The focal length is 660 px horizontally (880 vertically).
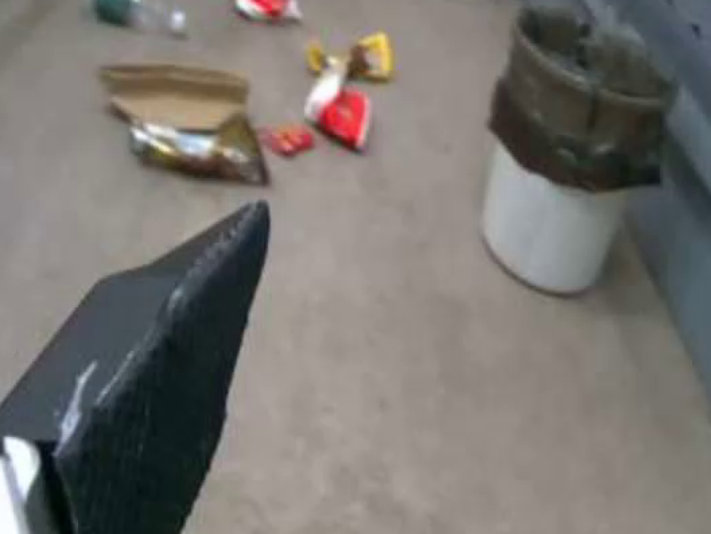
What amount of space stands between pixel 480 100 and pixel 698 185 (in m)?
0.56

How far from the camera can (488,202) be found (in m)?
1.00

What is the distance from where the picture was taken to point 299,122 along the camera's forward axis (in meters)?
1.16

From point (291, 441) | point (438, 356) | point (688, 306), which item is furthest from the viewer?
point (688, 306)

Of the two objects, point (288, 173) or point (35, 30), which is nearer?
point (288, 173)

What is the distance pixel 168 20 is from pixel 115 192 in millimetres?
449

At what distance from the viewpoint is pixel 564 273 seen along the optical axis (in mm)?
940

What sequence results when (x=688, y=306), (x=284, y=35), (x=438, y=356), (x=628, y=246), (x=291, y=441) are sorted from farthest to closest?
(x=284, y=35) > (x=628, y=246) > (x=688, y=306) > (x=438, y=356) > (x=291, y=441)

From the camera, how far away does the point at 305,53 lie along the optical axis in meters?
1.37

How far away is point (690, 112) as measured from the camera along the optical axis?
941 millimetres

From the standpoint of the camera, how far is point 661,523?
70.2 cm

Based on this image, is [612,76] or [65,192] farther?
[612,76]

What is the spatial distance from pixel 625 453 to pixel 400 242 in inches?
15.23

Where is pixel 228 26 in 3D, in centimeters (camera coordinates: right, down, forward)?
(-25.2, -36.7, 137.4)

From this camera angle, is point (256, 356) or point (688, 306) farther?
point (688, 306)

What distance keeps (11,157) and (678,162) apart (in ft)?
3.13

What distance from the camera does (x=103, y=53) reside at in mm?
1170

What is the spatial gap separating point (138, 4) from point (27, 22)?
0.17 m

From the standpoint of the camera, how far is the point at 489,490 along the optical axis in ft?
2.28

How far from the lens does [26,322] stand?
736 millimetres

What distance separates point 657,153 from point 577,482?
375mm

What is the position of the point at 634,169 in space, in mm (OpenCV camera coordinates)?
(380, -99, 851)

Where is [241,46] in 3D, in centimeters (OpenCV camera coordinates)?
(-21.6, -32.3, 131.9)
